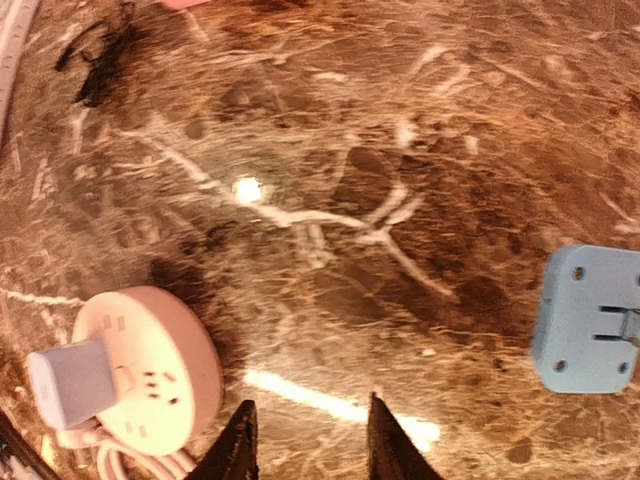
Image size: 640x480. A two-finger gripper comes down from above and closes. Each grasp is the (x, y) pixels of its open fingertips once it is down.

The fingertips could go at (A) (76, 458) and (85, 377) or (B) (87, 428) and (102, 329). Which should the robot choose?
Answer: B

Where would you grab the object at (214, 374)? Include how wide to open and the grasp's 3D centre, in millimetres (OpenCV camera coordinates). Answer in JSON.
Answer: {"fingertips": [[76, 304], [115, 443]], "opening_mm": 84, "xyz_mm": [-121, 77, 155]}

